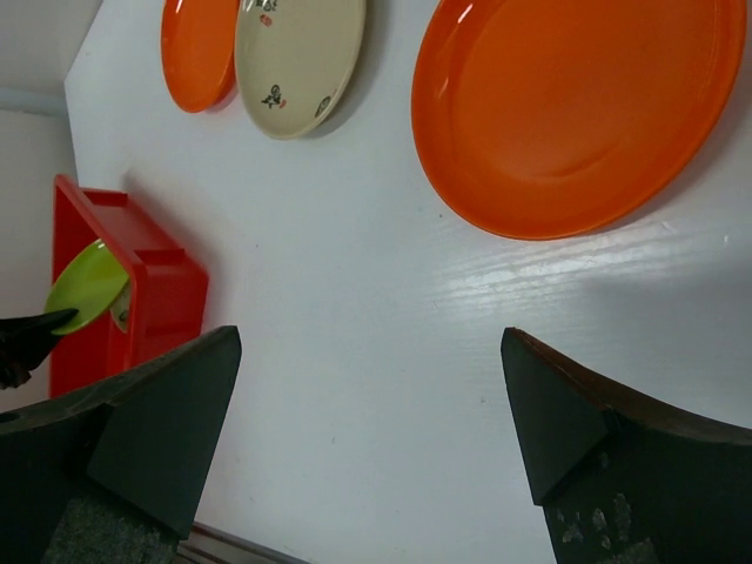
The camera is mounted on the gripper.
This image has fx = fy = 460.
If you covered the half of the photo that doesn't show the orange plate near (559, 111), which half would stay visible, right or left? right
If you stood in front of the camera looking at it, would the orange plate near (559, 111) be on your right? no
